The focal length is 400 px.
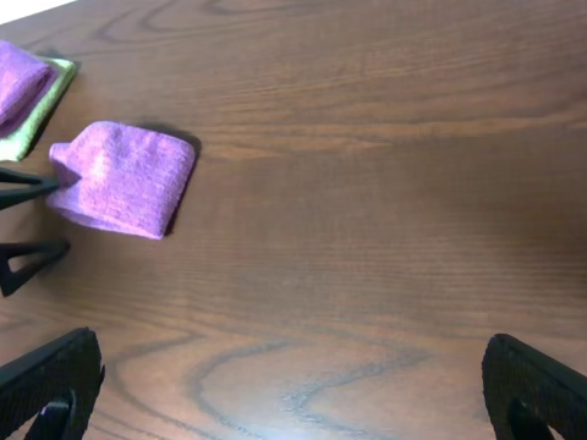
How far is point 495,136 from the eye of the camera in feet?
1.087

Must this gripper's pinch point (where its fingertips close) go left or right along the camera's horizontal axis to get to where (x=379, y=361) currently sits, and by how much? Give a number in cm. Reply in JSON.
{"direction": "right", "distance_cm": 6.6}

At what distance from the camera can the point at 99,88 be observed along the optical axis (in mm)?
544

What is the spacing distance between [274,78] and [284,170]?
118 mm

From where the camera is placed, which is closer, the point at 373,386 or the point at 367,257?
the point at 373,386

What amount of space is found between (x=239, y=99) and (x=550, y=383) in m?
0.423

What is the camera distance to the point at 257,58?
460 millimetres

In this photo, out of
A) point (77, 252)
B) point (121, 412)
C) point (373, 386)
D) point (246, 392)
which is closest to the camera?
point (373, 386)

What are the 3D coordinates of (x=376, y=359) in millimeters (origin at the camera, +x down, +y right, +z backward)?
(106, 62, -301)

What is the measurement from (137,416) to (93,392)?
0.999 feet

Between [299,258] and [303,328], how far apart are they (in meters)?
0.060

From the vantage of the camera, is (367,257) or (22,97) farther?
(22,97)

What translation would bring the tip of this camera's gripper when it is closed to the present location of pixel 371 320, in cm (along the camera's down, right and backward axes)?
(4.5, 6.2, -21.7)

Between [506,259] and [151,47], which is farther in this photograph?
[151,47]

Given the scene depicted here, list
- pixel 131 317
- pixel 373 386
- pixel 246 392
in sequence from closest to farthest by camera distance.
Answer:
pixel 373 386 < pixel 246 392 < pixel 131 317

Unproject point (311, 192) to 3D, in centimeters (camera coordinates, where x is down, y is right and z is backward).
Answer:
(-2.6, 1.6, -37.3)

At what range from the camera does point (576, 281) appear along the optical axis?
0.275 metres

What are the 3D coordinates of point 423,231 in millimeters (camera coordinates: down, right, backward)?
(9, 106, -323)

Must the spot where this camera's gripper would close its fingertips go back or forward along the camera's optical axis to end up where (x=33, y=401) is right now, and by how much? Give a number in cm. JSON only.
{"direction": "back", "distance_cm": 2.4}

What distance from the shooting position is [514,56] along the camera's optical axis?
1.149ft

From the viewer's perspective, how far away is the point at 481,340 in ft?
0.925

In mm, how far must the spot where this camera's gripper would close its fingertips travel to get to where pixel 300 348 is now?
239

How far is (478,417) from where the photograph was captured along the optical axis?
0.873 feet

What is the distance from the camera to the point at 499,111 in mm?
337

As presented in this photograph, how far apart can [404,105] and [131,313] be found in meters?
0.333

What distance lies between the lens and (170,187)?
0.406 metres

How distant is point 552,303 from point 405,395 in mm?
120
